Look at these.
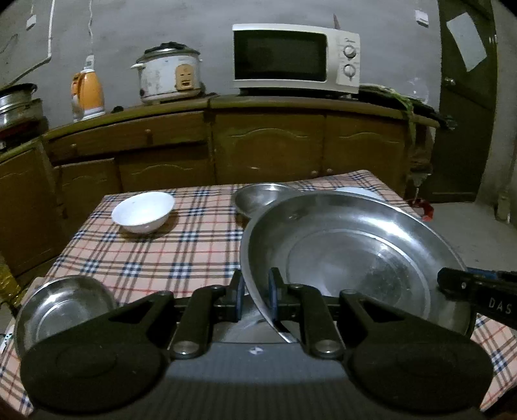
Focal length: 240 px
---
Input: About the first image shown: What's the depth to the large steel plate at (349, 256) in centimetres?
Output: 22.5 cm.
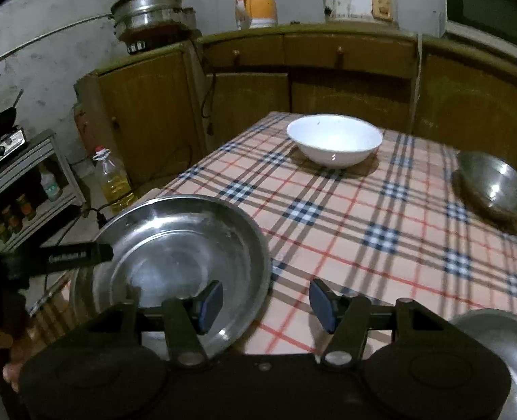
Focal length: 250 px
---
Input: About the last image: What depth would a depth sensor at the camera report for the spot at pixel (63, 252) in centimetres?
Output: 15.6 cm.
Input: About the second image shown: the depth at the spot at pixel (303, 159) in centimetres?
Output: 41.3 cm.
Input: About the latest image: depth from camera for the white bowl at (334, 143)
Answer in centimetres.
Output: 41.7 cm.
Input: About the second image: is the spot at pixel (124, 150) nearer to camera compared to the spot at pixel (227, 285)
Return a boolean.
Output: False
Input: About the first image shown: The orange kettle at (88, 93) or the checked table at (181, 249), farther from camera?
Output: The orange kettle.
